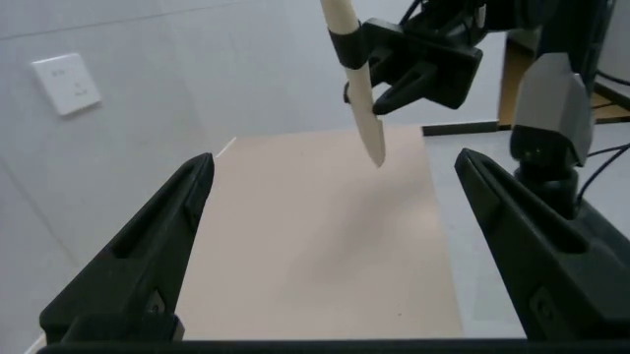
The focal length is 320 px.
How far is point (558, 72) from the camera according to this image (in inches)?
15.71

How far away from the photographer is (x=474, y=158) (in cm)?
12.2

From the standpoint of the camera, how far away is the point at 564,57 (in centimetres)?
39.2

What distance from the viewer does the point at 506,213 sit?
0.099 meters

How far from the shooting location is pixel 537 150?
43.8 centimetres

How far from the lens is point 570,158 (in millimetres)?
431

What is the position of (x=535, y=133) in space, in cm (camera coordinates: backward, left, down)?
(-43.5, -30.4, -6.8)

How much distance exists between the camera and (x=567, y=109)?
1.329 feet

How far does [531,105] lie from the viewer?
1.416ft

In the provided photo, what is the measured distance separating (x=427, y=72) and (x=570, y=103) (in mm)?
245

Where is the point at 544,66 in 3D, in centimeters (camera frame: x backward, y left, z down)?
(-40.8, -29.7, -14.9)

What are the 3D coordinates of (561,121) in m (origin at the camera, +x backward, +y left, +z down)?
(-0.413, -0.322, -0.080)

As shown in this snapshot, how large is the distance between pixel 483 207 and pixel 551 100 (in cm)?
40.8

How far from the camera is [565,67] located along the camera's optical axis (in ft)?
1.291
